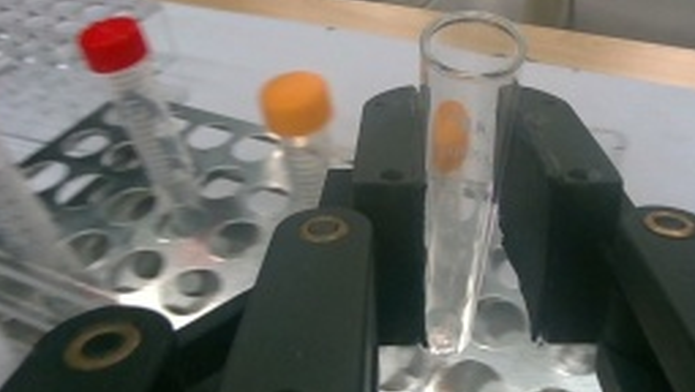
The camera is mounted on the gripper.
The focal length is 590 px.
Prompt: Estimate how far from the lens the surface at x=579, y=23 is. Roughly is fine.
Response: The surface at x=579, y=23 sits about 192 cm away.

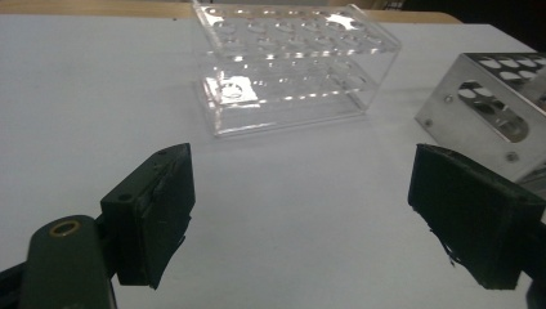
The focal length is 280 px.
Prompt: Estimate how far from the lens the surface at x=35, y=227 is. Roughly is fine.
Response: The surface at x=35, y=227 sits about 15 cm away.

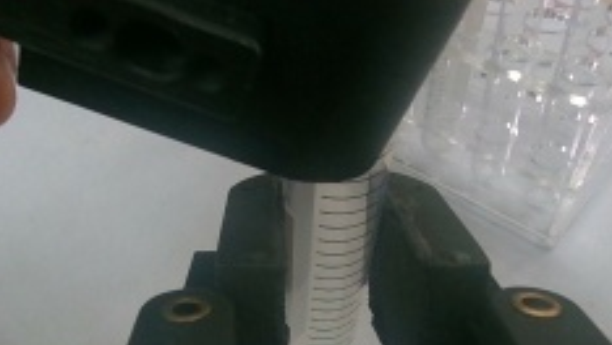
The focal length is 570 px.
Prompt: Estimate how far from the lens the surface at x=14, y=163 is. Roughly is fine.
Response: The surface at x=14, y=163 sits about 29 cm away.

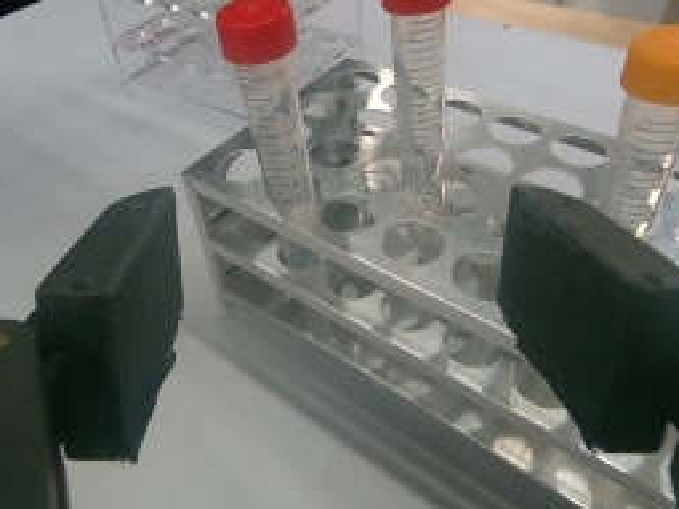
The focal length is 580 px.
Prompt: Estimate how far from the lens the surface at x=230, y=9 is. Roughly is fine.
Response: The surface at x=230, y=9 sits about 15 cm away.

